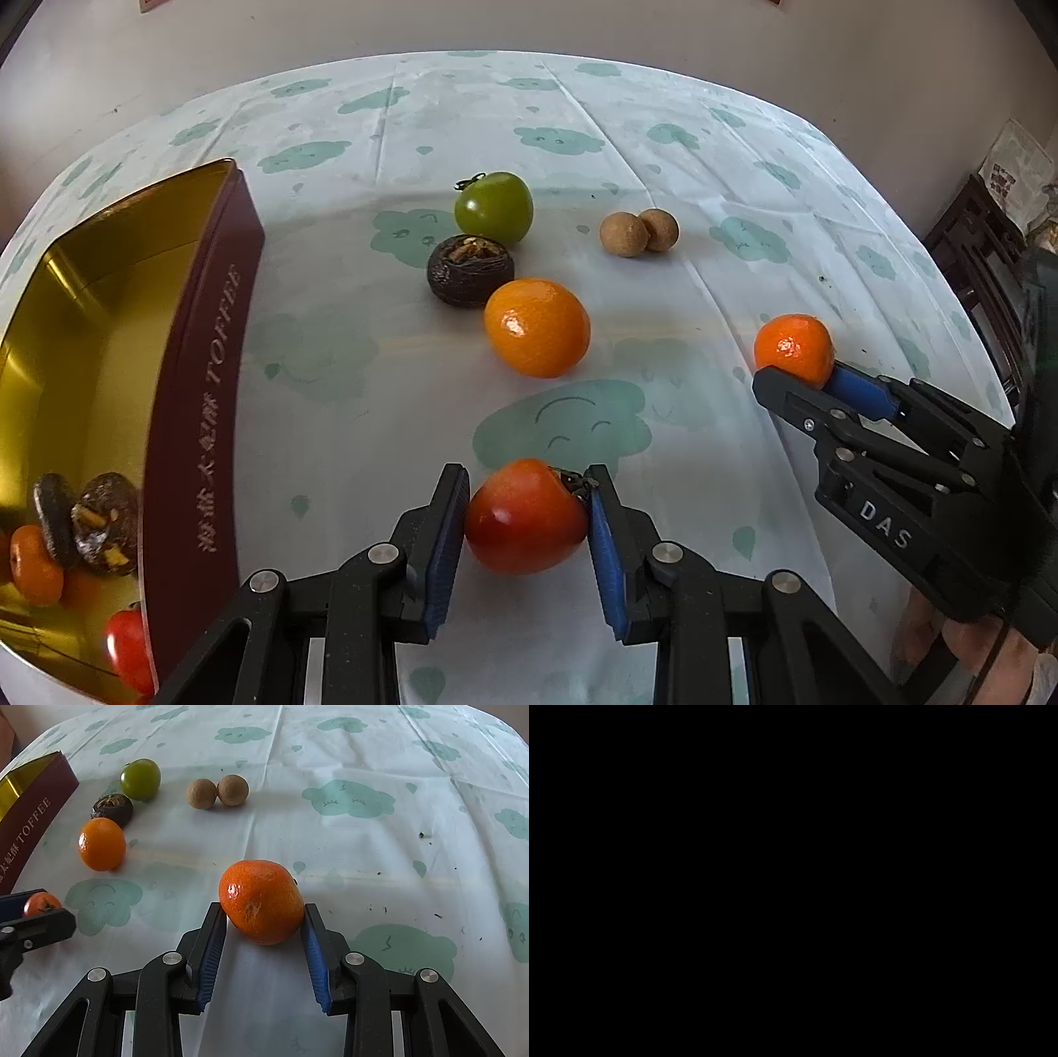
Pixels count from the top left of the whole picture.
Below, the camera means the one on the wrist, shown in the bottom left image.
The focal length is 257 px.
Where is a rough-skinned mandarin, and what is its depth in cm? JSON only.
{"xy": [260, 900], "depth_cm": 9.5}
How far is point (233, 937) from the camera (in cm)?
12.1
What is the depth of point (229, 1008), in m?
0.097
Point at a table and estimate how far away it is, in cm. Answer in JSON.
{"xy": [469, 810], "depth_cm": 16.1}
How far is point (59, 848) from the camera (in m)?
0.177
